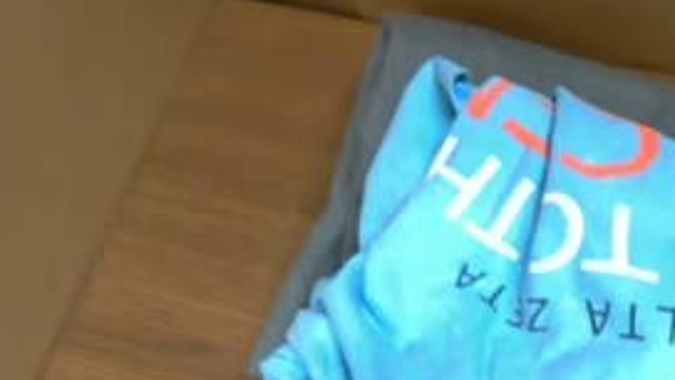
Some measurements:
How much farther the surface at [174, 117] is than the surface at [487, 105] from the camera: 0.240 m.
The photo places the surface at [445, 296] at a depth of 0.341 m.
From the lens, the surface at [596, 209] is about 0.325 m away.
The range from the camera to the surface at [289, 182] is 0.555 m.
